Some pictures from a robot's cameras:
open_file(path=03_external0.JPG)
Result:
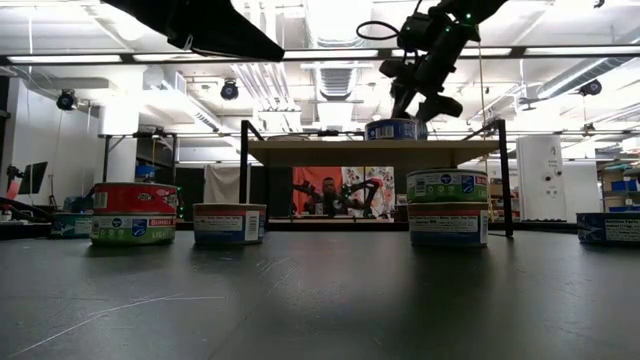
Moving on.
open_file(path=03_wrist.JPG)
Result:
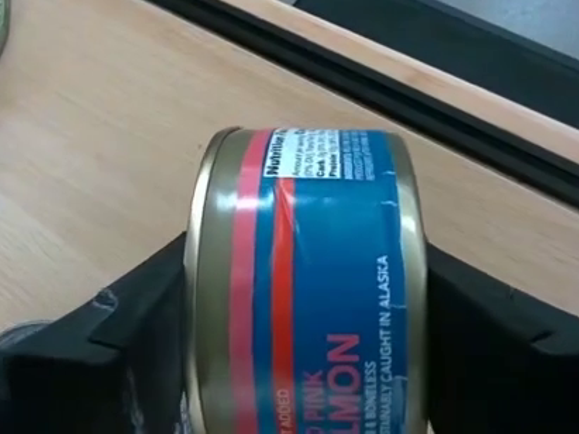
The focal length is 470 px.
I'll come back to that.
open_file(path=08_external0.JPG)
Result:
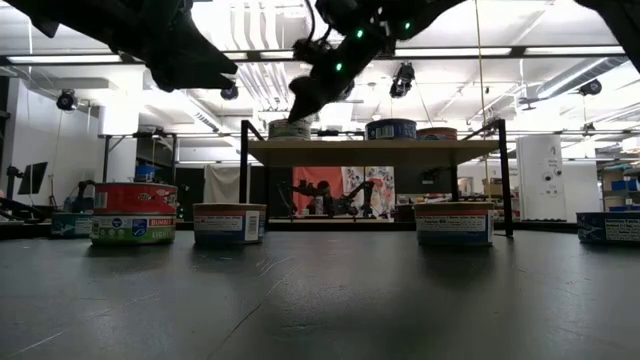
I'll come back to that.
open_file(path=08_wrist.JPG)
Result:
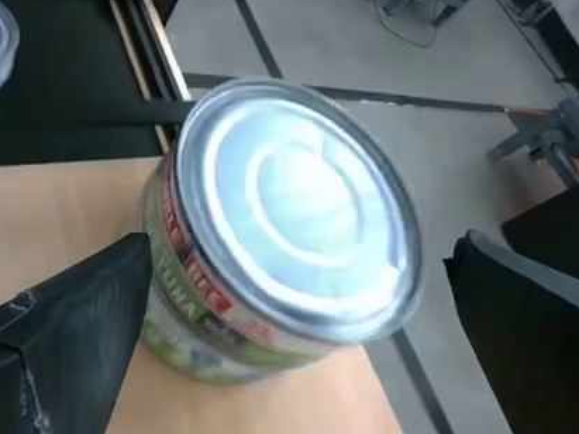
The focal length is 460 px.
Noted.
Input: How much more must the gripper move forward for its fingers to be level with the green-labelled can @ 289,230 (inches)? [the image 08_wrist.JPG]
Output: 0.5 inches
